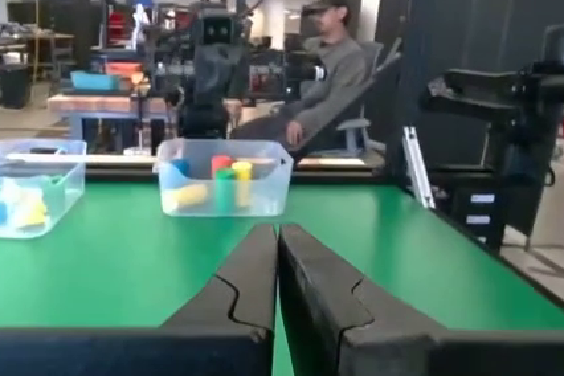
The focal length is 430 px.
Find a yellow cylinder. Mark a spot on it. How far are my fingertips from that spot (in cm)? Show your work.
Where the fingertips would meet: pixel (280, 245), depth ≈ 11.0 cm
Yellow cylinder: pixel (188, 196), depth ≈ 61.6 cm
Ahead = object depth - fingertip depth = 61.6 - 11.0 = 50.6 cm
Right of the fingertips ≈ -8.4 cm
Down from the fingertips ≈ 1.9 cm
Total distance = √(ahead² + right² + down²) = √(50.6² + (-8.4)² + 1.9²) = 51.3 cm
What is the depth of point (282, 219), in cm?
63.1
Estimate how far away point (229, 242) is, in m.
0.551
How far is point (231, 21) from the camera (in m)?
0.585
